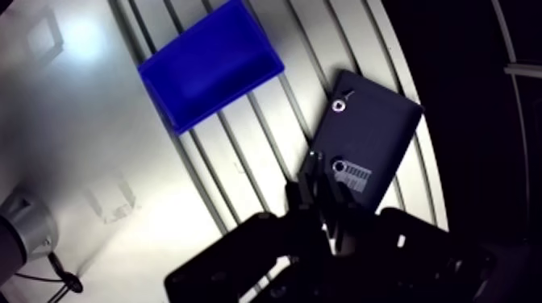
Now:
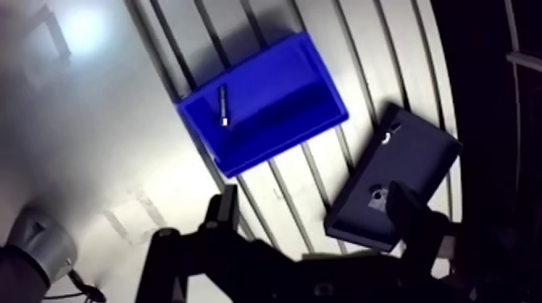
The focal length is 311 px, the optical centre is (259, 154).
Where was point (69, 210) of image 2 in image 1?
[54, 190]
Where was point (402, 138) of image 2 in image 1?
[358, 105]
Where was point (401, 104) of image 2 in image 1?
[352, 70]
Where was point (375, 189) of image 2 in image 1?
[335, 161]
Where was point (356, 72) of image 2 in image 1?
[302, 42]
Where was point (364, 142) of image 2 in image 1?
[319, 112]
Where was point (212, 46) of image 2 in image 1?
[175, 29]
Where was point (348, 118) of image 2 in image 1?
[284, 69]
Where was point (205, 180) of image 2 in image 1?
[169, 153]
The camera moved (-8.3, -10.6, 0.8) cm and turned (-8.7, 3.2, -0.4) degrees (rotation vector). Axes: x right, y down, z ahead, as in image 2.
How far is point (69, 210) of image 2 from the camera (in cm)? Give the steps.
Match in image 1: (54, 190)
Lens distortion: too large to triangulate
Depth ≈ 46.0 cm
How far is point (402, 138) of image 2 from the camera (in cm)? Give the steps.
Match in image 1: (358, 105)
Lens distortion: too large to triangulate
Depth ≈ 39.1 cm
